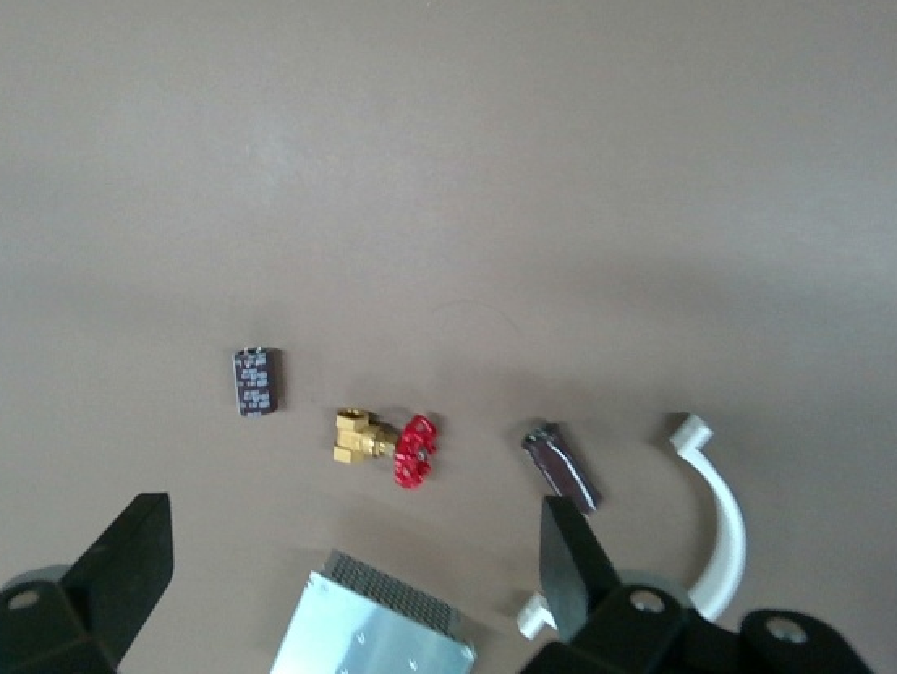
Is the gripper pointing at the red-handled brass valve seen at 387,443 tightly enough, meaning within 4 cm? No.
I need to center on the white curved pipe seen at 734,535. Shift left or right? right
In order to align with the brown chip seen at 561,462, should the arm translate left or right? right
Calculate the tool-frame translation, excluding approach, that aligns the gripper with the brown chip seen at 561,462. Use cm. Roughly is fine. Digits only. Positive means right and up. [12, -8]
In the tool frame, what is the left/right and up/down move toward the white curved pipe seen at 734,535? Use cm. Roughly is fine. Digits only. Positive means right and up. [24, -12]
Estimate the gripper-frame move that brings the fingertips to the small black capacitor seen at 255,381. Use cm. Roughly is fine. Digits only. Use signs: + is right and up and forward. [-9, -3, 30]
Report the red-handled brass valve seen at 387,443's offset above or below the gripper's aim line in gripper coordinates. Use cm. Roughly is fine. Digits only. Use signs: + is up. -7
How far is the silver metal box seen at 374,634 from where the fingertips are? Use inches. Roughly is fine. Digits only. 13
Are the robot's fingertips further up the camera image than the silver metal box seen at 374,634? Yes.
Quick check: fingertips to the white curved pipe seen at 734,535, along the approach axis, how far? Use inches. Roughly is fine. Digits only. 10
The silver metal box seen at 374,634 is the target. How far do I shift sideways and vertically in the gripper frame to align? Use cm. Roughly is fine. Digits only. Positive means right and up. [-1, -21]
